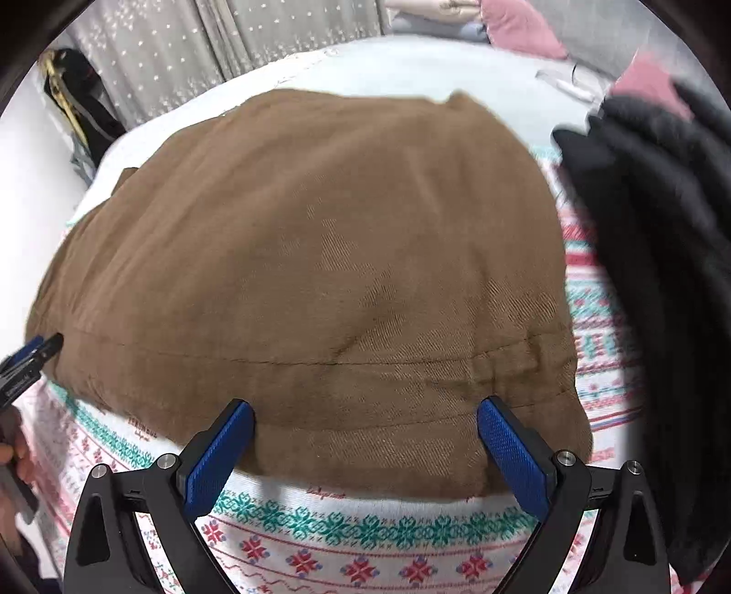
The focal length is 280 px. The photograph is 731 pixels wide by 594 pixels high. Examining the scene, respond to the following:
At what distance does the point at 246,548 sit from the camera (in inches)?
3.48

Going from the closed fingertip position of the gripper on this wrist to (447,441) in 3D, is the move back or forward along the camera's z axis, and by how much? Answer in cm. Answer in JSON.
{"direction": "back", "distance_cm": 2.8}

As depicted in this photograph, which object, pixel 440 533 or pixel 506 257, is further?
pixel 506 257

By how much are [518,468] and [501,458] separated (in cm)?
1.2

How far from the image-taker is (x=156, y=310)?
14.0cm

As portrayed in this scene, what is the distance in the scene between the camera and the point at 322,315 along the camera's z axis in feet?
0.41

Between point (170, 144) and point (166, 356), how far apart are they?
30.6cm

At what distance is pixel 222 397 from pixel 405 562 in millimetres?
111

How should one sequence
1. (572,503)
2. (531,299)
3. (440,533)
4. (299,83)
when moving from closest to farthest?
(572,503) → (440,533) → (531,299) → (299,83)

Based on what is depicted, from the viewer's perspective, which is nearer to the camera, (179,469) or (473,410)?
(179,469)

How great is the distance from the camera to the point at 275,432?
11.2 centimetres

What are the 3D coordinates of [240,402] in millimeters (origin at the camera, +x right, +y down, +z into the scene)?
(-54, 35, 109)

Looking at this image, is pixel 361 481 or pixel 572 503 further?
pixel 361 481

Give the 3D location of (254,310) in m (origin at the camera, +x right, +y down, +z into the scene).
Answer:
(-0.056, -0.005, 0.134)

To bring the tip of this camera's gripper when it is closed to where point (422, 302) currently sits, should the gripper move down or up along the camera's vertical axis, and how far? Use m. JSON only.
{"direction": "up", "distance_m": 0.045}

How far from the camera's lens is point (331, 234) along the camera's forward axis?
0.473 ft

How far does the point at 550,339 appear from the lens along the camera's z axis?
109 millimetres

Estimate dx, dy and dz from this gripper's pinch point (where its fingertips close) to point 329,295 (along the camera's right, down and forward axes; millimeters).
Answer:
(-19, -48, 1)

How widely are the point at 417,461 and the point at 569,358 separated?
3.25 inches

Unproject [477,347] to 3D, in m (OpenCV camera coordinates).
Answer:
(0.046, 0.011, 0.113)

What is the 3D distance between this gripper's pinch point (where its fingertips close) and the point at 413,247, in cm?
7.6

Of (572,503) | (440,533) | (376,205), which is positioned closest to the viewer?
(572,503)

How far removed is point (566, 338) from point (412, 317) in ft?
0.25

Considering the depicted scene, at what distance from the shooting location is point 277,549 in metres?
0.09

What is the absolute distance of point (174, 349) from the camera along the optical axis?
131mm

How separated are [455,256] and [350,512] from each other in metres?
0.12

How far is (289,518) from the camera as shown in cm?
9.6
